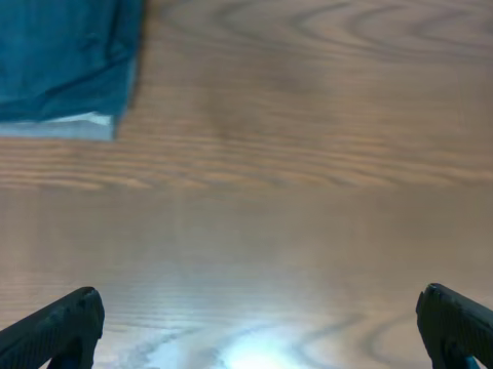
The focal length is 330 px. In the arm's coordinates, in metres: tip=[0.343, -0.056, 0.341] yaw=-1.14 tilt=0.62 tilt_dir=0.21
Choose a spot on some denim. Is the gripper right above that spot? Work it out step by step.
Denim: pixel (34, 56)
Going straight down, the gripper lands at: (219, 249)
Error right in the picture ≈ -0.215 m
Error up in the picture ≈ 0.215 m
Picture right, in the arm's axes = (cos(yaw), sin(yaw)) = (cos(-1.14), sin(-1.14)) = (0.418, -0.909)
Picture up, in the arm's axes = (-sin(yaw), cos(yaw)) = (0.909, 0.418)
Move = error right * picture right + error up * picture up = -0.215 * (0.418, -0.909) + 0.215 * (0.909, 0.418) = (0.106, 0.285) m
New position = tip + move = (0.343, -0.056) + (0.106, 0.285) = (0.449, 0.229) m
Distance to move = sqrt(0.106^2 + 0.285^2) = 0.304 m
Lined up (within 0.02 m)? 0.304 >= 0.02, so no
